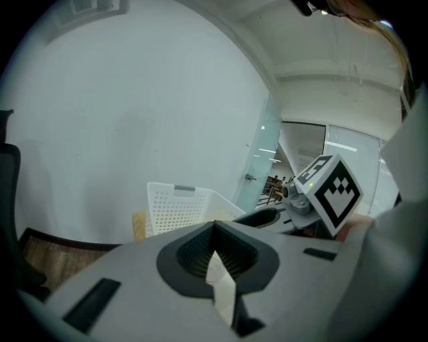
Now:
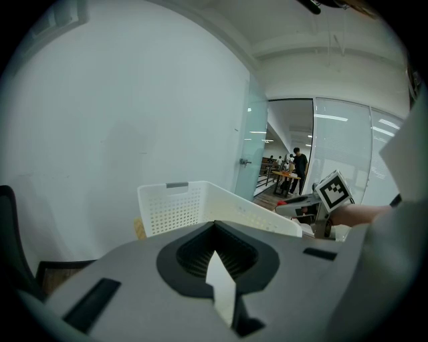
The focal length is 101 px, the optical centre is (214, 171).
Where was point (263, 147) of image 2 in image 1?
[270, 166]
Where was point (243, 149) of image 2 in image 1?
[250, 165]
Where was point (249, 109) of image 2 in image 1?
[263, 127]
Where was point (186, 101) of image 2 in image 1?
[205, 109]
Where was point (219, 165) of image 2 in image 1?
[225, 177]
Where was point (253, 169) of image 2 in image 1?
[257, 186]
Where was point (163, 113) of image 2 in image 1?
[181, 117]
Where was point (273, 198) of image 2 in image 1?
hidden
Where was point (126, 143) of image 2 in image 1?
[141, 137]
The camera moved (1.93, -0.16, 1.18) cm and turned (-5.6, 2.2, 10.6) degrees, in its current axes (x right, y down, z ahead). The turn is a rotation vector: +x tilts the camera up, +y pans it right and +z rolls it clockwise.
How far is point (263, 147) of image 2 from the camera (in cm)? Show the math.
Same point in image 1: (270, 166)
Lens distortion: too large to triangulate
Depth: about 178.5 cm
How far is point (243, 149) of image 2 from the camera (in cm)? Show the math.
Same point in image 1: (250, 165)
Lens distortion: small
Corrected for the turn = (250, 165) rotated by (5.6, -2.2, -10.6) degrees = (244, 149)
Parallax in x = 244 - 243 = 1 px, too small to triangulate
Depth: about 132.9 cm
